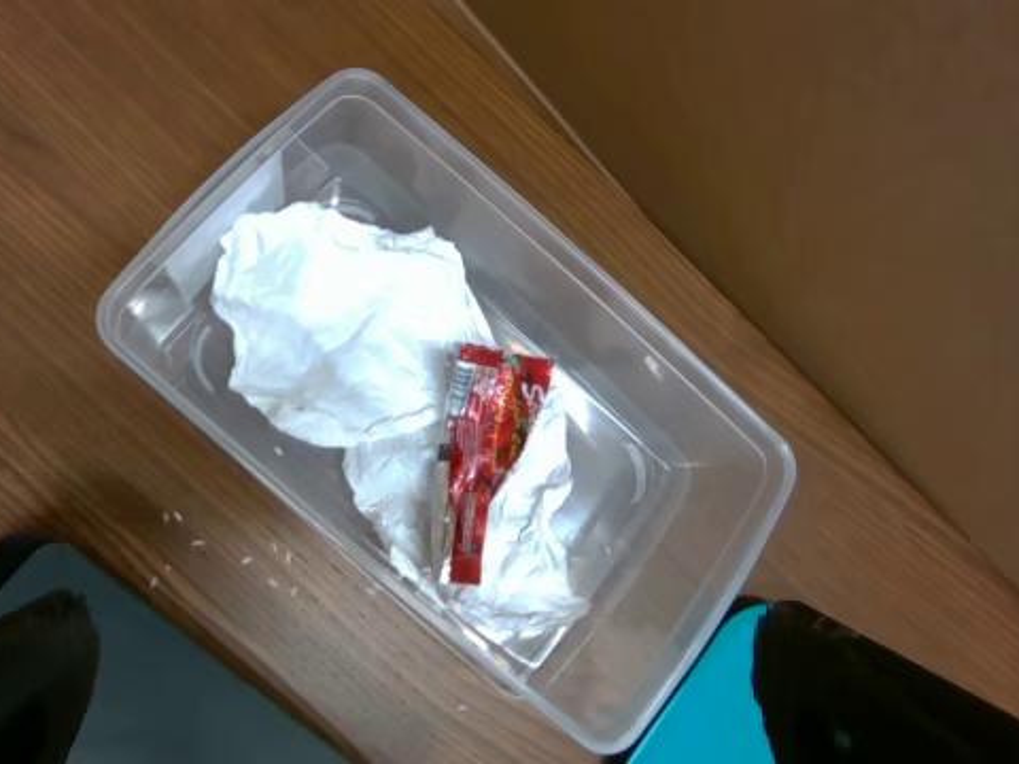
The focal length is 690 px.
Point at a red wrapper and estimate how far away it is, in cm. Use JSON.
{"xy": [499, 383], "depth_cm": 40.1}
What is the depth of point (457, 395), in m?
0.40
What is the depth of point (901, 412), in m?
0.46
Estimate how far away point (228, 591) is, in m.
0.39
